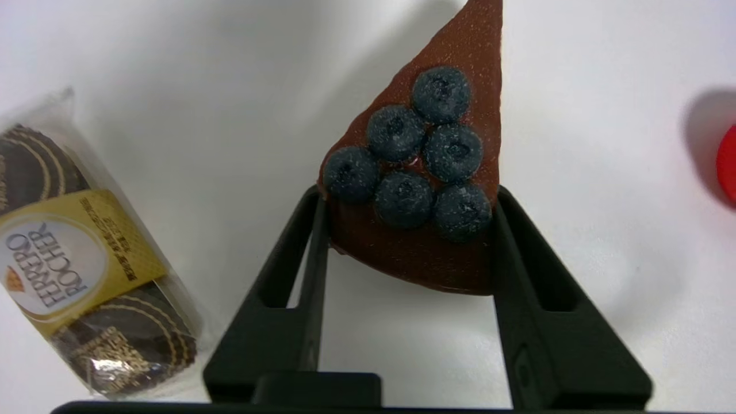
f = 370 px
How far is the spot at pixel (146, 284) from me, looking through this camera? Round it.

15 cm.

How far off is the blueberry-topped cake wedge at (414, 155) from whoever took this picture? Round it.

12 cm.

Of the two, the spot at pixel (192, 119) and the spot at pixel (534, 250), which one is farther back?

The spot at pixel (192, 119).

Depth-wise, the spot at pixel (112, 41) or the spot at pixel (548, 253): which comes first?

The spot at pixel (548, 253).

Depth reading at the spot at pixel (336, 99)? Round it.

16 cm.

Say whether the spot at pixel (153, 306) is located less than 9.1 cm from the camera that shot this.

No.

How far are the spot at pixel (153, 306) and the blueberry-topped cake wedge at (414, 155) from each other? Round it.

12 cm.

